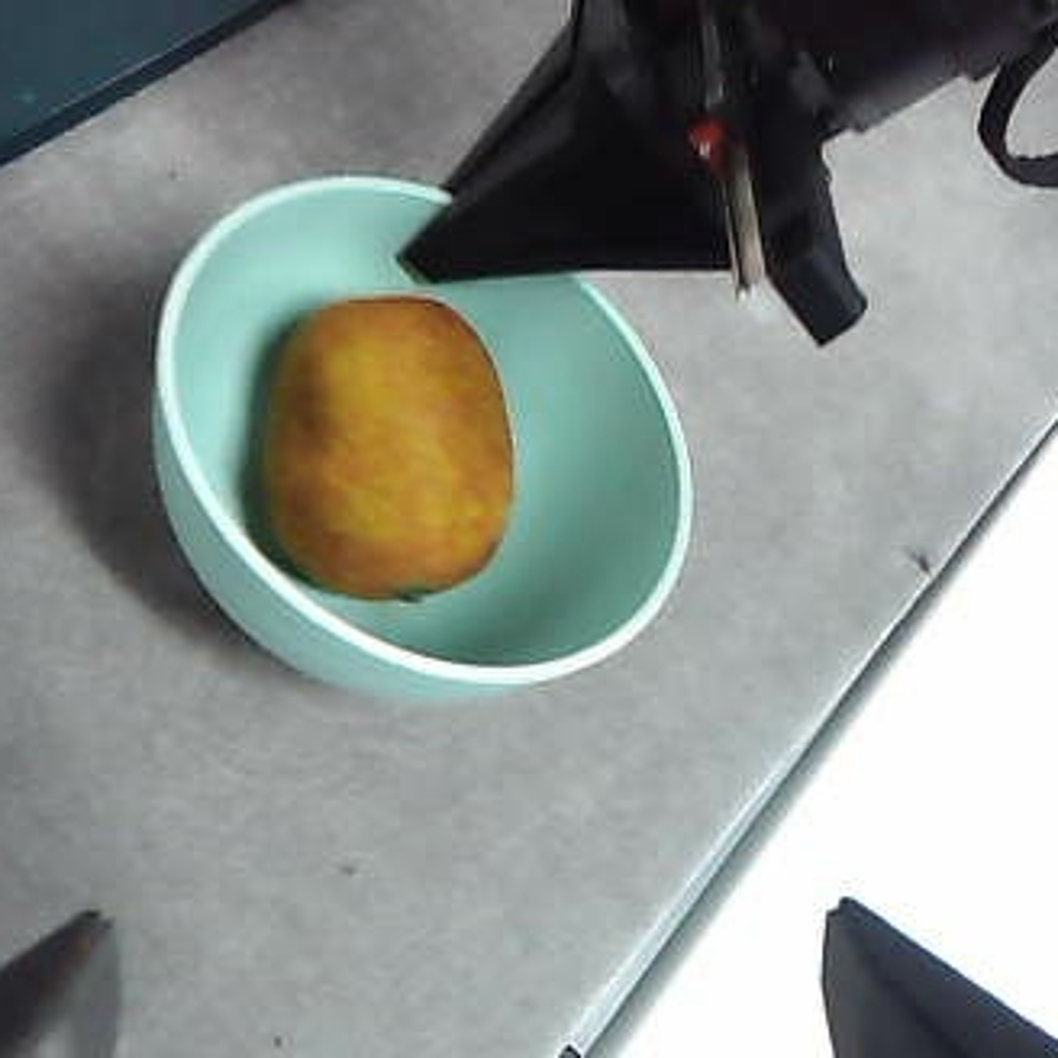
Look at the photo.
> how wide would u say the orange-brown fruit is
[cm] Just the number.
6.0
